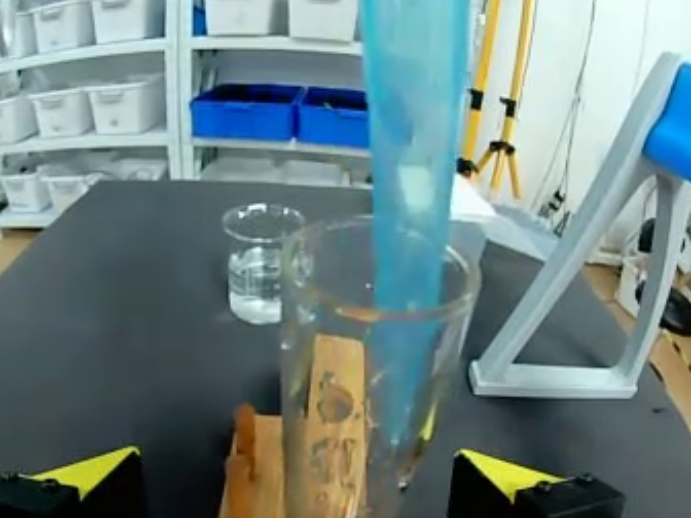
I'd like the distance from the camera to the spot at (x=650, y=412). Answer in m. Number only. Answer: 0.30
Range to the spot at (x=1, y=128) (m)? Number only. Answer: 1.55
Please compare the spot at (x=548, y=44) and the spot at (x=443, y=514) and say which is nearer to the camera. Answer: spot at (x=443, y=514)
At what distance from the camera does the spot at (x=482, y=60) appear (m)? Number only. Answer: 1.47
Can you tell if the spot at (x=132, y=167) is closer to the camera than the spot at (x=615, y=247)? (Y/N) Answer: Y.
